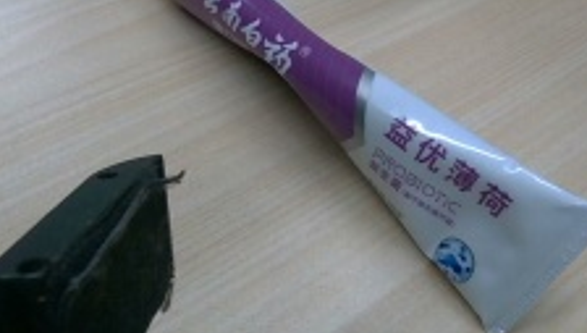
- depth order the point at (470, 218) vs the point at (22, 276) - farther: The point at (470, 218)
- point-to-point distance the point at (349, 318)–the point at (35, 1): 7.0 in
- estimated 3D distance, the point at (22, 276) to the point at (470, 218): 4.6 in
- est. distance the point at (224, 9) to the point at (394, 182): 3.3 in
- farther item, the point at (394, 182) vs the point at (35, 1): The point at (35, 1)
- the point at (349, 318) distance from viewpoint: 6.2 in
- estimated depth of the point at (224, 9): 7.6 in
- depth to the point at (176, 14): 9.1 in
